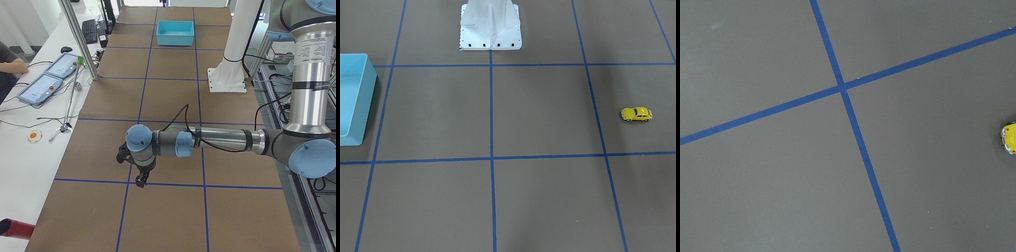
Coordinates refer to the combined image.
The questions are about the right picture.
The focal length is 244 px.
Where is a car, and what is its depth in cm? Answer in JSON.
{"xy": [1009, 139], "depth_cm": 34.7}
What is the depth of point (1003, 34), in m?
0.363
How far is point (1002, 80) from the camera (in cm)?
36.5
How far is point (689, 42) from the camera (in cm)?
35.6
